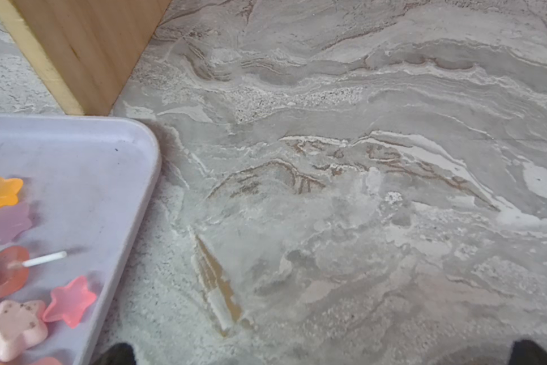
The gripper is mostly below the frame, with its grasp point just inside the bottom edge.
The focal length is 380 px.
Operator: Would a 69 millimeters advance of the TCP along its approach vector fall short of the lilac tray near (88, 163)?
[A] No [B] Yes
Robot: [B]
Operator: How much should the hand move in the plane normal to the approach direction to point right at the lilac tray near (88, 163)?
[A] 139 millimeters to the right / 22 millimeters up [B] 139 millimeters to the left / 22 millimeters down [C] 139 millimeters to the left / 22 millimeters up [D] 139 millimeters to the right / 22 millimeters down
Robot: [B]
